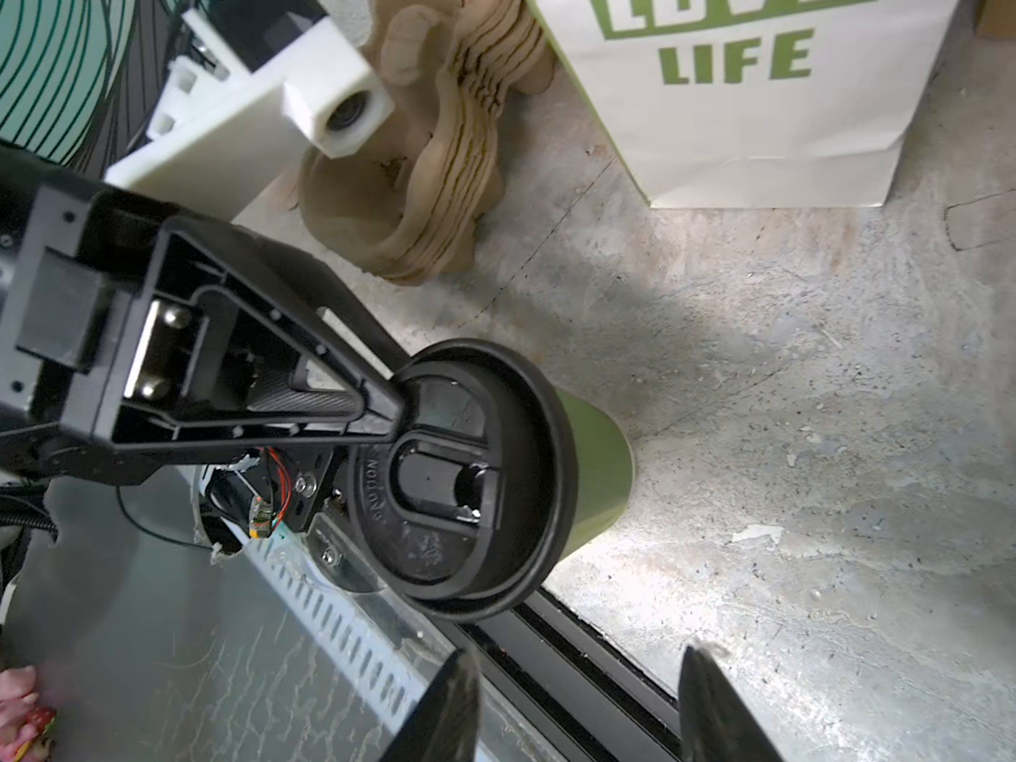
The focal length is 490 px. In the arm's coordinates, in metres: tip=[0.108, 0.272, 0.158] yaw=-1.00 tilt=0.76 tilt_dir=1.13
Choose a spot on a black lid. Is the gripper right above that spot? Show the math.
Black lid: pixel (461, 508)
Where the gripper would land: (569, 677)
Error right in the picture ≈ -0.052 m
Error up in the picture ≈ 0.028 m
Picture right, in the arm's axes = (cos(yaw), sin(yaw)) = (cos(-1.00), sin(-1.00)) = (0.540, -0.841)
Picture up, in the arm's axes = (-sin(yaw), cos(yaw)) = (0.841, 0.540)
Move = error right × picture right + error up × picture up = -0.052 × (0.540, -0.841) + 0.028 × (0.841, 0.540) = (-0.005, 0.059) m
Goal = tip + move = (0.108, 0.272) + (-0.005, 0.059) = (0.103, 0.331) m
Length of the move = √((-0.005)² + 0.059²) = 0.059 m
Lined up (within 0.02 m)? 0.059 ≥ 0.02, so no
